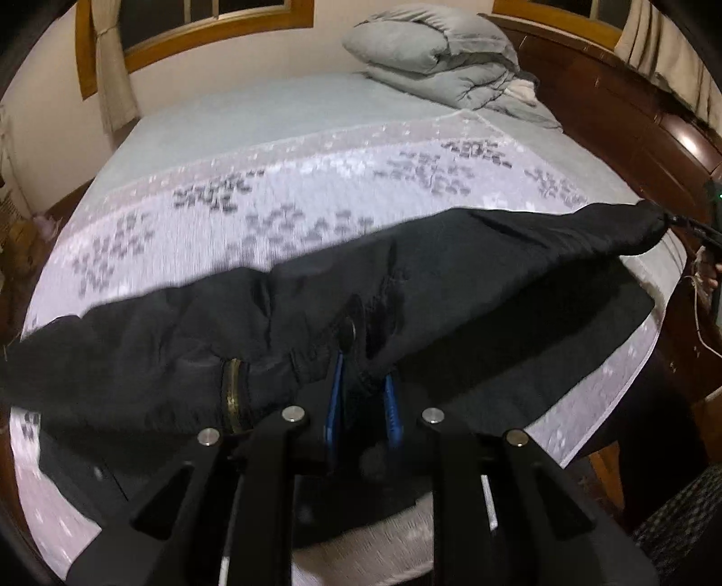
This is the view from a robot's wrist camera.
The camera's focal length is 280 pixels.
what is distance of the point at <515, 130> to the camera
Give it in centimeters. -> Somewhere near 74.4 cm.
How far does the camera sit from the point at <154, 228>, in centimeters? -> Looks like 34.8 cm.
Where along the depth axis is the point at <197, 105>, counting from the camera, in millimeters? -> About 860 mm.
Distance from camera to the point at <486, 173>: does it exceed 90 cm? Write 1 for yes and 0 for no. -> 0
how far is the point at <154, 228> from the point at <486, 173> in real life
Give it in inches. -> About 24.8 in, straight-line.
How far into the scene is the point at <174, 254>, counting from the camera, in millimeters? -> Around 313 mm.
